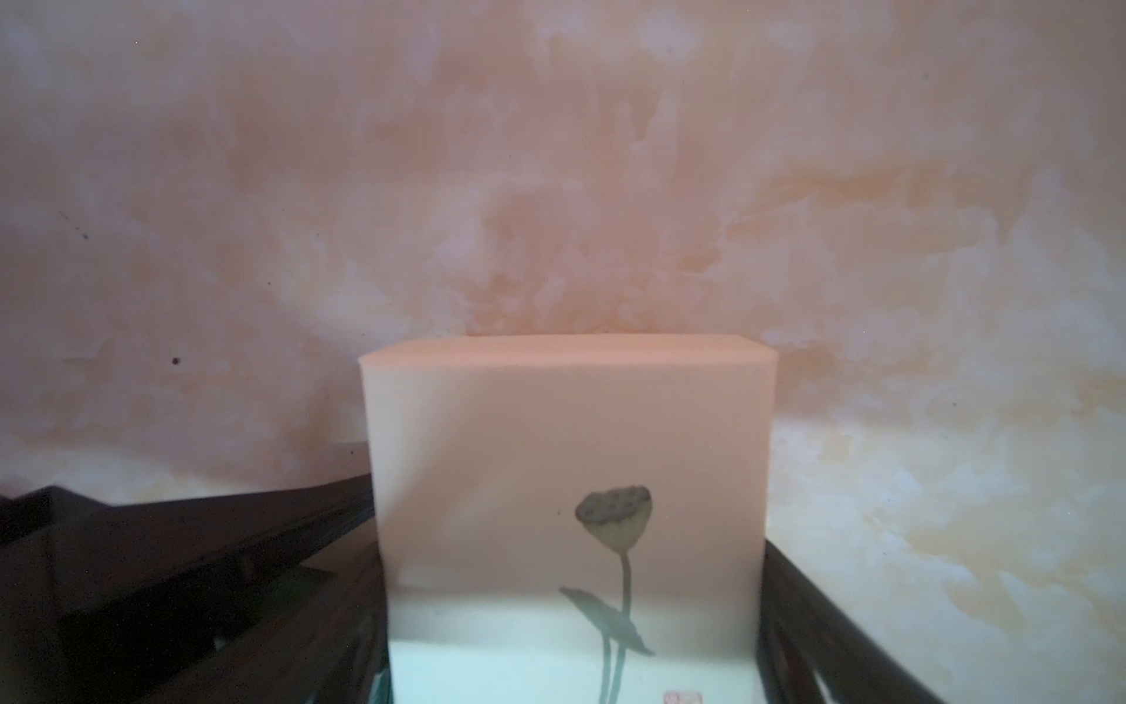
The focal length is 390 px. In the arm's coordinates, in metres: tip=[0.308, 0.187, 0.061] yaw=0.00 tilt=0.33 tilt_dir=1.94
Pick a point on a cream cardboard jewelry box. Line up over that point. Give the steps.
Cream cardboard jewelry box: at (569, 458)
Where the gripper would land: (567, 565)
Gap right in the picture ~ 0.002 m
Gap up in the picture ~ 0.031 m
Picture right, in the arm's axes = (cos(yaw), sin(yaw)) = (cos(0.00), sin(0.00)) = (1.000, 0.000)
Picture up, in the arm's axes = (-sin(yaw), cos(yaw)) = (0.000, 1.000)
Move = gap right * picture right + gap up * picture up = 0.002 * (1.000, 0.000) + 0.031 * (0.000, 1.000) = (0.002, 0.031) m
New position = tip + move = (0.308, 0.187) + (0.002, 0.031) = (0.310, 0.218) m
Distance to move = sqrt(0.002**2 + 0.031**2) = 0.031 m
Lined up before the move (within 0.02 m)? 0.031 >= 0.02, so no
